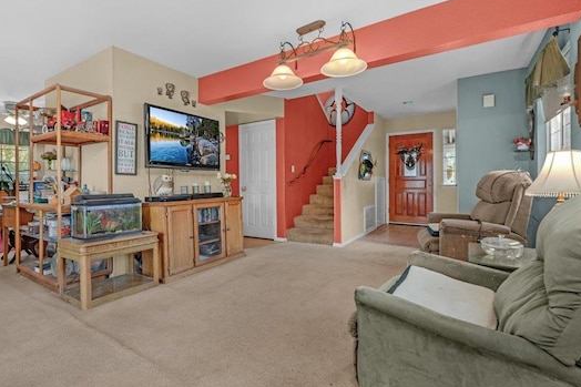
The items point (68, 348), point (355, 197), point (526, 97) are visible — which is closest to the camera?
point (68, 348)

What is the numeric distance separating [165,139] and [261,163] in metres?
2.22

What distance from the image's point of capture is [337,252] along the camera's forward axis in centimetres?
440

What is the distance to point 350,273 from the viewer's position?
3.40 metres

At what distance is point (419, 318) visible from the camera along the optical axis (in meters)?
1.11

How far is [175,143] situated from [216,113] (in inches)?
38.0

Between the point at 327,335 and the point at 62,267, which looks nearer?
the point at 327,335

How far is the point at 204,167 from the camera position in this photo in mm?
4116

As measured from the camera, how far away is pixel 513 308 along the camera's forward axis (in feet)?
3.62

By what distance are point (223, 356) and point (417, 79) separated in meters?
4.43

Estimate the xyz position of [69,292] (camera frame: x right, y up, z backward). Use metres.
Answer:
(-2.02, -0.89, -2.73)

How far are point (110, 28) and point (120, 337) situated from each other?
272 centimetres

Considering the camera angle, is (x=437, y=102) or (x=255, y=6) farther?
(x=437, y=102)

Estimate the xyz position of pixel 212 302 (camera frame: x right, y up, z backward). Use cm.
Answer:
(-67, -92, -260)

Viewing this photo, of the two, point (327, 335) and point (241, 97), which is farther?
point (241, 97)

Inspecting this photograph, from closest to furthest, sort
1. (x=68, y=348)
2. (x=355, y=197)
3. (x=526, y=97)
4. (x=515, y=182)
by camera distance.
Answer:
(x=68, y=348) < (x=515, y=182) < (x=526, y=97) < (x=355, y=197)

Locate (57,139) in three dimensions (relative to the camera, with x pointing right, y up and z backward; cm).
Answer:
(-220, 52, -277)

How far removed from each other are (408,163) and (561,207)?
6.12 metres

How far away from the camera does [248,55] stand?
3.50 m

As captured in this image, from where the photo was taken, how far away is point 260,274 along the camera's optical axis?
3.37 metres

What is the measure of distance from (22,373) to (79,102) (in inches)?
115

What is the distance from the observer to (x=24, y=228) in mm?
3338

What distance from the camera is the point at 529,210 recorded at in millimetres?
2815
